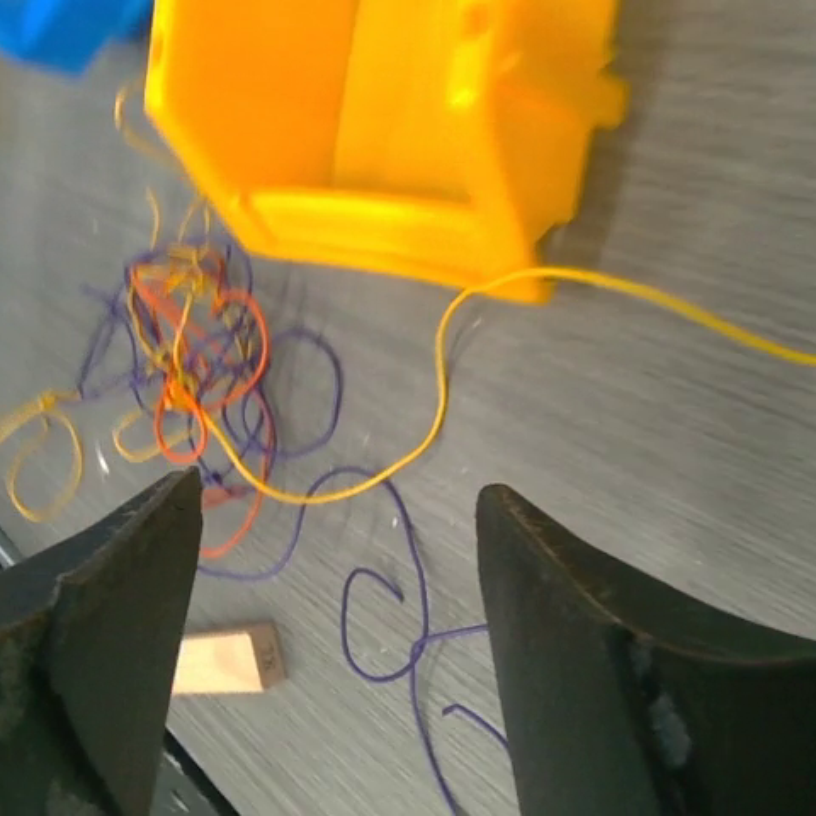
1. Should a hand pushing the small wooden block located at (228, 662) toward the gripper rest on its right side, camera's view?
no
2. If you covered the half of the photo that doesn't show the small wooden block located at (228, 662), which half would stay visible, right or left?
left
